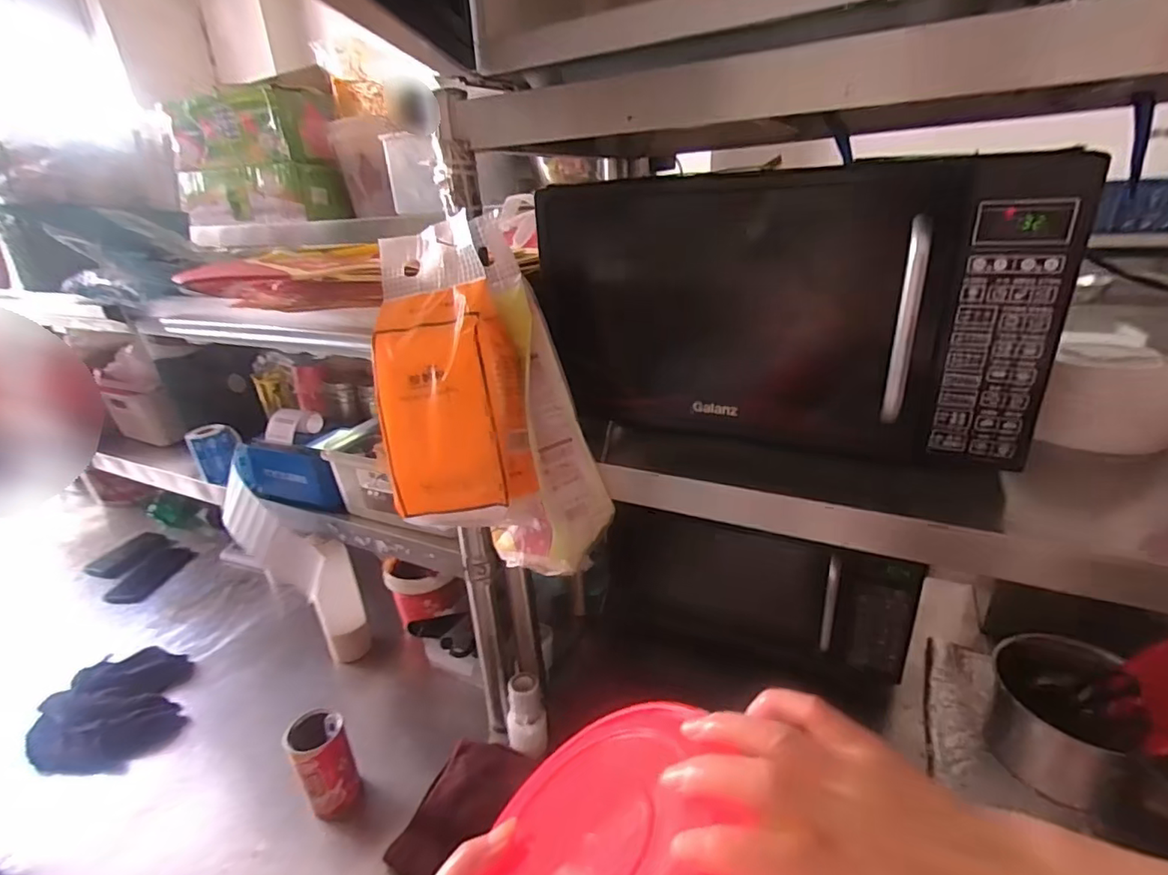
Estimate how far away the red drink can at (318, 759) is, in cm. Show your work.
Opposite edges: (306, 712), (342, 817)
Actual size ~ 13.7 cm
Size in pixels = sqrt((342 - 306)**2 + (817 - 712)**2) = 111 px
Focal length ~ 570 px
Depth = focal length * actual size / size in pixels = 570 * 13.7 / 111 = 70.4 cm
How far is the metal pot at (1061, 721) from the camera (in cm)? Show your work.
Opposite edges: (1066, 638), (1066, 807)
Actual size ~ 20.8 cm
Size in pixels = 807 - 638 = 169 px
Depth = focal length * actual size / size in pixels = 570 * 20.8 / 169 = 70.2 cm
